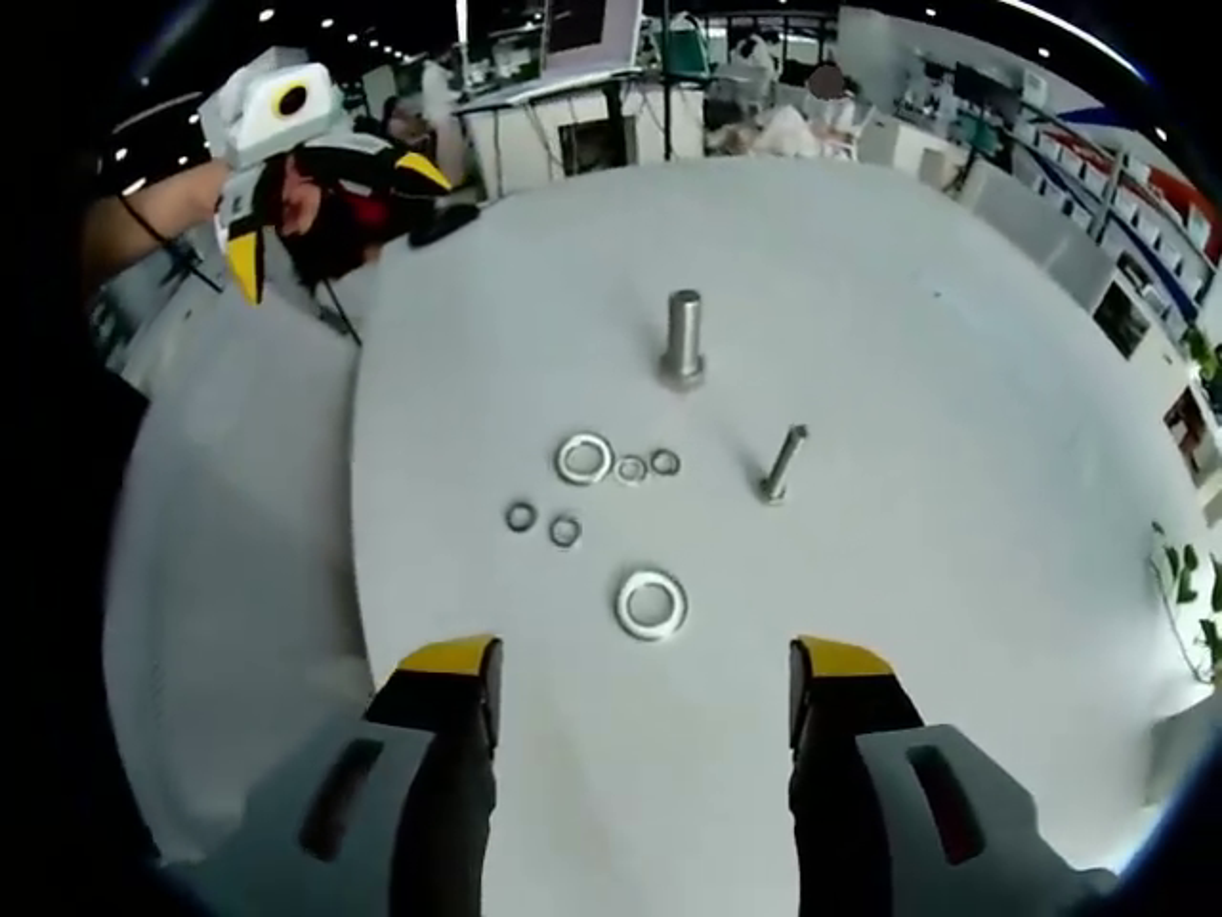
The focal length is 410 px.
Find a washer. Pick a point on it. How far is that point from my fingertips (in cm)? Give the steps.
Where the fingertips would meet: at (637, 653), depth ≈ 12.5 cm
Washer: at (646, 577), depth ≈ 19.6 cm
Ahead = object depth − fingertip depth = 19.6 − 12.5 = 7.1 cm
Right of the fingertips ≈ 0.6 cm
Down from the fingertips ≈ -0.7 cm
Straight-line distance = √(ahead² + right² + down²) = √(7.1² + 0.6² + (-0.7)²) = 7.2 cm
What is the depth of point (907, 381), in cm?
25.5
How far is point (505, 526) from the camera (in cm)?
21.6
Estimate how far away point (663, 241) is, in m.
0.373
